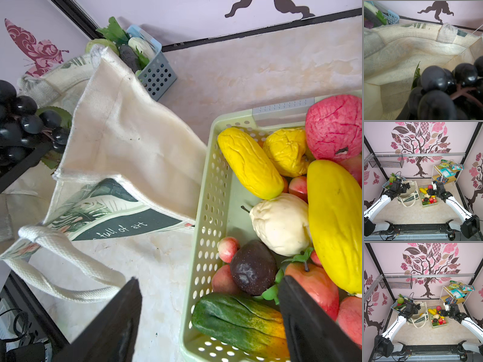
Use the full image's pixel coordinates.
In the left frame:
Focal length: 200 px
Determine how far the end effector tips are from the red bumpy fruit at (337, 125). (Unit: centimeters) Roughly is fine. approx. 20 centimeters
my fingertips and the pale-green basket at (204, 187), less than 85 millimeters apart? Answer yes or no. no
